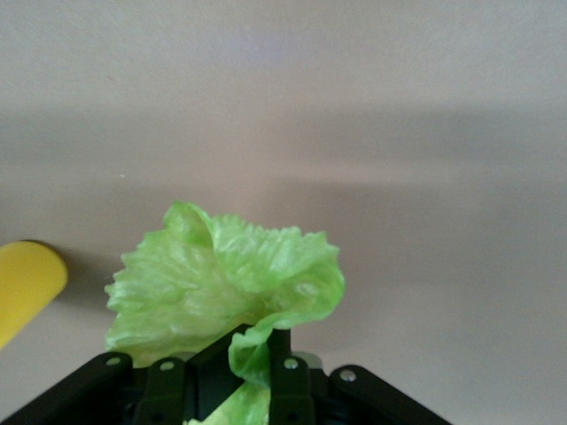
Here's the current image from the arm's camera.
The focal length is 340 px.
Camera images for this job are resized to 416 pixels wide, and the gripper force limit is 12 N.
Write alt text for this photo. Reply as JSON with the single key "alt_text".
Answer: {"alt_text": "A black gripper holding a green lettuce leaf above a plain pale surface, with a rounded yellow object at the left edge."}
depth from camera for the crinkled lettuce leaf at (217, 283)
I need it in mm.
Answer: ~145 mm.
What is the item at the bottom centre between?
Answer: The black gripper's fingers
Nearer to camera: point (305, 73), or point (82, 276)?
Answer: Point (305, 73).
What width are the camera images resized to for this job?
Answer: 416 pixels
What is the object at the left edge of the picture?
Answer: It is a smooth yellow object with a rounded end, only partly in view.
